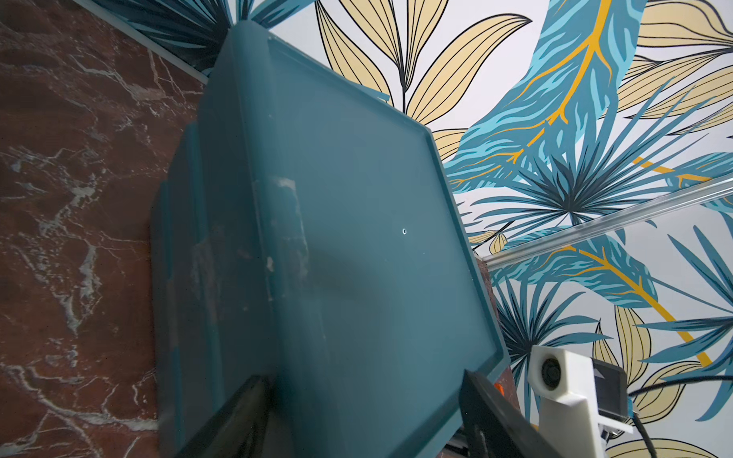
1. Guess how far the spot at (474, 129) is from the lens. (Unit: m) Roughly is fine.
0.49 m
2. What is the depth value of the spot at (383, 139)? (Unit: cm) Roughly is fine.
19 cm
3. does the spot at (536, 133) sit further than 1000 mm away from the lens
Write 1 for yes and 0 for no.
0
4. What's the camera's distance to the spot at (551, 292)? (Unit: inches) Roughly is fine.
31 in
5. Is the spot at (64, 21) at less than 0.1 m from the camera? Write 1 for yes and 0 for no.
0
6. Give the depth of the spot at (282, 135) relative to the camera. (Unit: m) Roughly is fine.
0.12 m
